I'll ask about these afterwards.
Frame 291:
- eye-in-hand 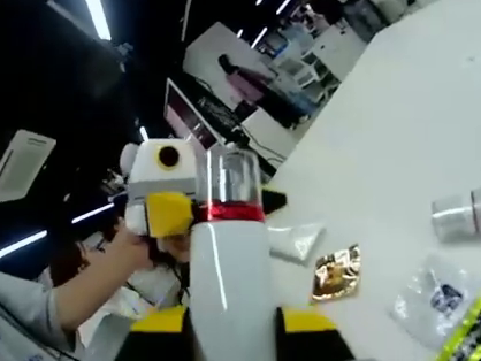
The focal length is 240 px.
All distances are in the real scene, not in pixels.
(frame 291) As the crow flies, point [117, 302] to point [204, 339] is 945 millimeters.
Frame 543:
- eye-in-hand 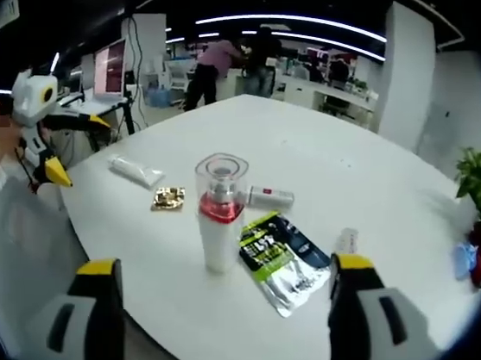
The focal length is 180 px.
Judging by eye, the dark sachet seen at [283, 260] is 247 millimeters from the camera.
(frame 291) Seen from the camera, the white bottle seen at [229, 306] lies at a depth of 87 millimeters.
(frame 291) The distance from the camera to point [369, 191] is 284 millimeters.
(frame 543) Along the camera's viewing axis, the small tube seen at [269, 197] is 325 millimeters out.
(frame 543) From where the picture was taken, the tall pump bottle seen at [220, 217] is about 157 millimeters away.
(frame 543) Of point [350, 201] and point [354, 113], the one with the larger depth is point [354, 113].
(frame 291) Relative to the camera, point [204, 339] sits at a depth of 80 millimeters.
